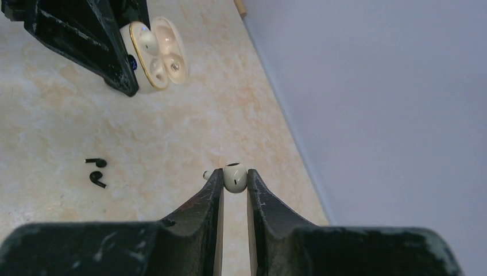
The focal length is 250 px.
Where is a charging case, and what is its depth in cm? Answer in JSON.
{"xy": [158, 60], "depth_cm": 19.5}
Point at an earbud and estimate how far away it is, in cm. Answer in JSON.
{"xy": [95, 175], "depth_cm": 38.8}
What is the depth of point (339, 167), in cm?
64.8
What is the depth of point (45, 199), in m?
0.349
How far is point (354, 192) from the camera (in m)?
0.637
